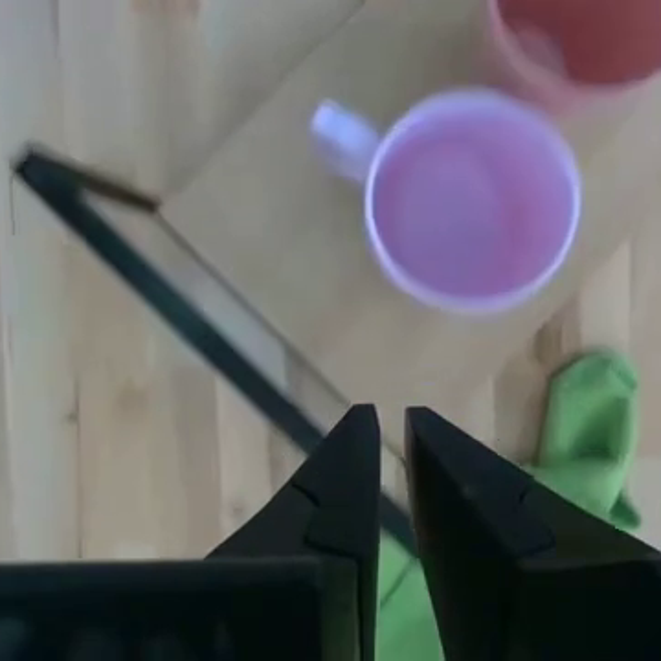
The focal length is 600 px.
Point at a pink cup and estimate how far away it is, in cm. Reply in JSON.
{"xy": [467, 175], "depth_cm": 32.9}
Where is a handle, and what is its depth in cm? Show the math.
Location: (344, 134)
Endpoints: (310, 125), (373, 156)
Size in pixels = √((373 − 310)² + (156 − 125)²) = 70 px
Actual size ≈ 2.9 cm
Depth = focal length × actual size / size in pixels = 600 × 2.9 / 70 = 24.9 cm
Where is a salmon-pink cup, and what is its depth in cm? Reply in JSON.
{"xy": [577, 48], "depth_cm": 30.4}
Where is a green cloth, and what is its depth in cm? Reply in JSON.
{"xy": [590, 428], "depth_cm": 36.5}
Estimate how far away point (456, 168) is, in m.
0.33
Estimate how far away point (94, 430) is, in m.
0.38
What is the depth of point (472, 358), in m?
0.34
